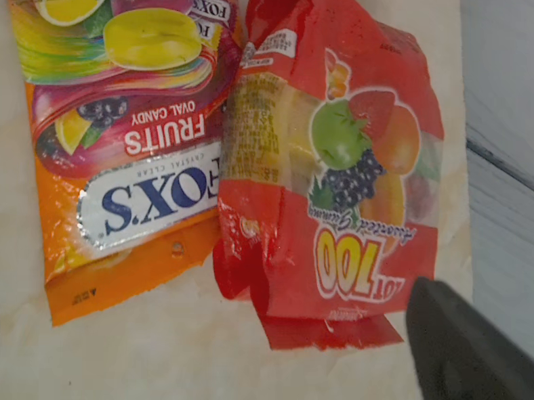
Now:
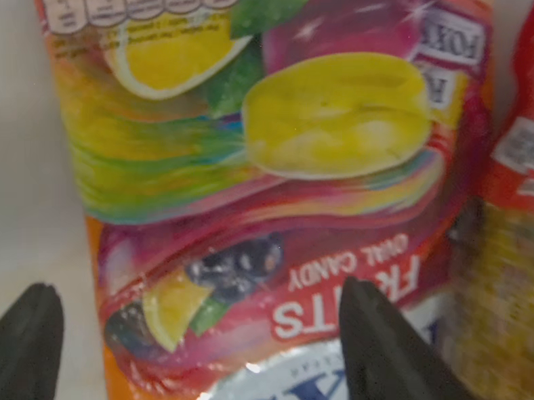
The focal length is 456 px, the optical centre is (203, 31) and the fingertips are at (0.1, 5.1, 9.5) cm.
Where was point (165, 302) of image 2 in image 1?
[67, 126]
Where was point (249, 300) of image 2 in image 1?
[111, 129]
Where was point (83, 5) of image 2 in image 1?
out of view
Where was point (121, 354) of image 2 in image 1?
[44, 157]
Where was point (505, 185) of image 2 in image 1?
[238, 73]
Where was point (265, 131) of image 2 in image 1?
[115, 44]
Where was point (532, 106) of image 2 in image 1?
[251, 37]
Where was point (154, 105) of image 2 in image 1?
[59, 28]
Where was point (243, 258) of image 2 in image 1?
[107, 106]
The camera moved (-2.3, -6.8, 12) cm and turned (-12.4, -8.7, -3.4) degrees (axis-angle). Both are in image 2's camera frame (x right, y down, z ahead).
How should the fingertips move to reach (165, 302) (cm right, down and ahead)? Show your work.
In image 1: (67, 126)
Lens distortion: small
Corrected for the turn = (67, 126) rotated by (12.4, 8.7, 3.4) degrees = (139, 19)
Disparity in y = 19 − 302 = -283 px
Pixels from centre = 19 − 31 = -12 px
Depth = (focal length × move down − pixels from centre × move ahead) ÷ disparity = (456 × (-6.8) − (-12) × 12) ÷ (-283) = (-3100.8 − (-144)) ÷ (-283) = -2956.8 ÷ (-283) = 10.4 cm
Right of the camera ≈ -0.9 cm
Down from the camera ≈ 5.7 cm
Offset = (right, down, depth) − fingertips = (-0.9, 5.7, 10.4) − (0.1, 5.1, 9.5) = (-1.0, 0.6, 0.9) cm
Between the fingers? maybe
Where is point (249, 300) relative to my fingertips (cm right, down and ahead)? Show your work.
In image 1: (111, 129)
Lens distortion: small
Corrected for the turn = (111, 129) rotated by (12.4, 8.7, 3.4) degrees = (180, 24)
Disparity in y = 24 − 300 = -276 px
Pixels from centre = 24 − 31 = -7 px
Depth = (focal length × move down − pixels from centre × move ahead) ÷ disparity = (456 × (-6.8) − (-7) × 12) ÷ (-276) = (-3100.8 − (-84)) ÷ (-276) = -3016.8 ÷ (-276) = 10.9 cm
Right of the camera ≈ 1.1 cm
Down from the camera ≈ 6.0 cm
Offset = (right, down, depth) − fingertips = (1.1, 6.0, 10.9) − (0.1, 5.1, 9.5) = (1.0, 0.9, 1.4) cm
Between the fingers? maybe
